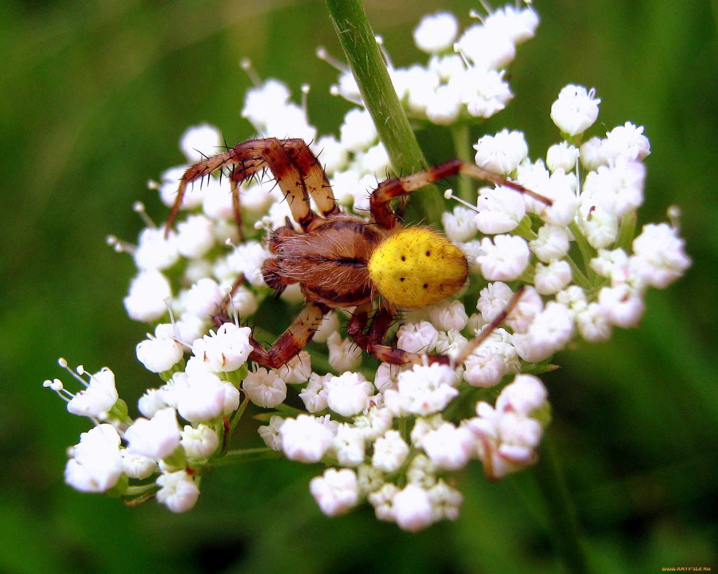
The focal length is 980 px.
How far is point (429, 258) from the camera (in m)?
0.037
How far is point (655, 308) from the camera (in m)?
0.050
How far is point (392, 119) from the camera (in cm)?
3.7
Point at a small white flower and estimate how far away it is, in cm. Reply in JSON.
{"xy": [95, 460], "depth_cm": 3.5}
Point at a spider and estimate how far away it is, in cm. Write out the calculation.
Location: (349, 249)
Edges: (191, 166), (495, 327)
Span in pixels = sqrt((495 - 191)^2 + (327 - 166)^2) = 344 px
Physical span ≈ 1.4 cm
Depth = focal length * physical span / span in pixels = 980 * 1.4 / 344 = 4.0 cm
